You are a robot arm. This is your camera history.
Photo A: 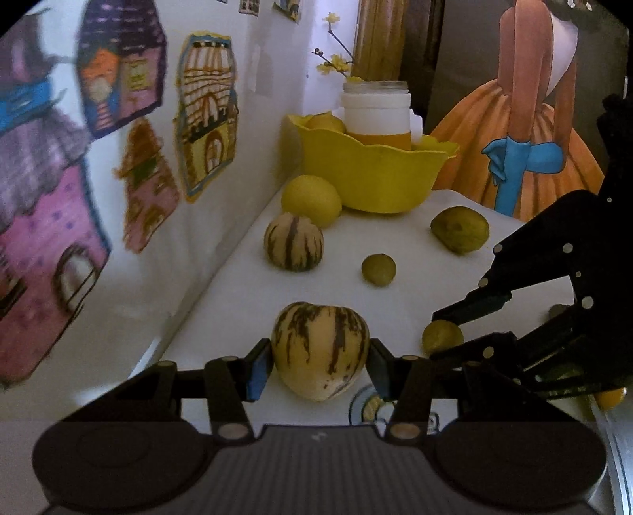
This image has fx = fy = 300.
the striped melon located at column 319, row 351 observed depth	0.132 m
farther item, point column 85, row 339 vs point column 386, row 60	point column 386, row 60
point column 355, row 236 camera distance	0.307 m
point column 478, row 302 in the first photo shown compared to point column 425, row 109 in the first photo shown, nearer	point column 478, row 302 in the first photo shown
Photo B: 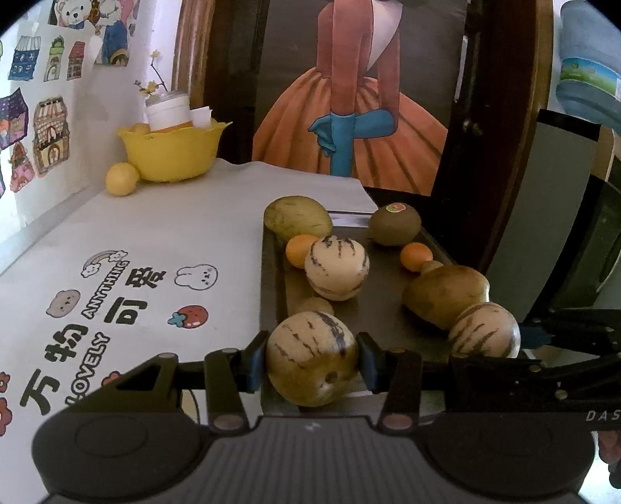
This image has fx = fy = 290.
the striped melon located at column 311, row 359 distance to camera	0.124 m
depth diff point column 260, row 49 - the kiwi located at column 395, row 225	0.305 m
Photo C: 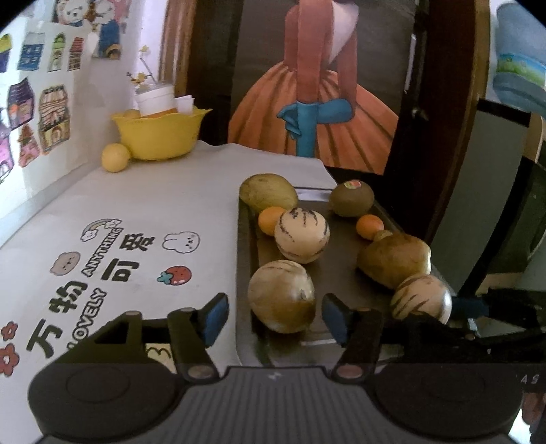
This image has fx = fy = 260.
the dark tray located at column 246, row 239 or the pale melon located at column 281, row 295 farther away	the dark tray
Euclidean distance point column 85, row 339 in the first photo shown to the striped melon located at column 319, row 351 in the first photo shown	0.104 m
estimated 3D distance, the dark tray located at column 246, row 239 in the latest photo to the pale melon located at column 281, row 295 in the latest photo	0.110 m
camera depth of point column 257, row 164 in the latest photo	0.502 m
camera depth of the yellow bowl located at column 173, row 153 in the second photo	0.399 m
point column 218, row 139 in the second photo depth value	0.462 m
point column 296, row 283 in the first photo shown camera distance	0.237 m
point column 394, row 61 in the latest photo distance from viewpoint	0.665 m
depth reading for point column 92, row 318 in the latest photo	0.151 m
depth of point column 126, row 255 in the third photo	0.220 m
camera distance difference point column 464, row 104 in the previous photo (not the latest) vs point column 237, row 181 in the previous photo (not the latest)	0.244 m
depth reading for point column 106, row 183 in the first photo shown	0.089 m
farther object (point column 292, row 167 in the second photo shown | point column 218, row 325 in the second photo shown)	point column 292, row 167 in the second photo shown
